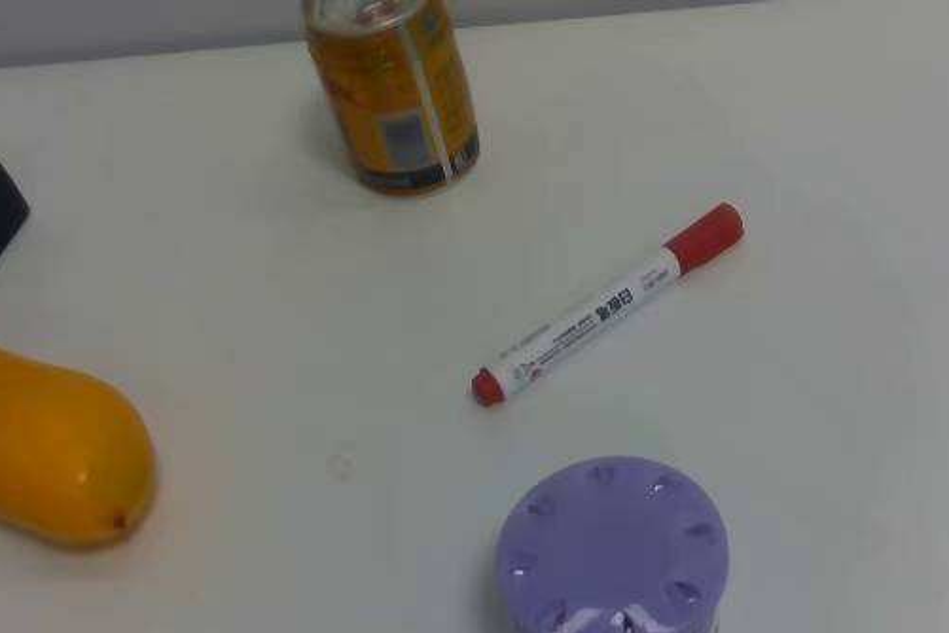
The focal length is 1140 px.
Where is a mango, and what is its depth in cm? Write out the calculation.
Pixel: (74, 459)
Opposite edges: (74, 372), (74, 544)
Span in the image = 544 − 372 = 172 px
True span ≈ 6.6 cm
Distance from the camera = focal length × true span / span in the image = 1140 × 6.6 / 172 = 43.7 cm
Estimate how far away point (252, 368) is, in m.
0.494
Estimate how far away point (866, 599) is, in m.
0.397
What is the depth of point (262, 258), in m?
0.535
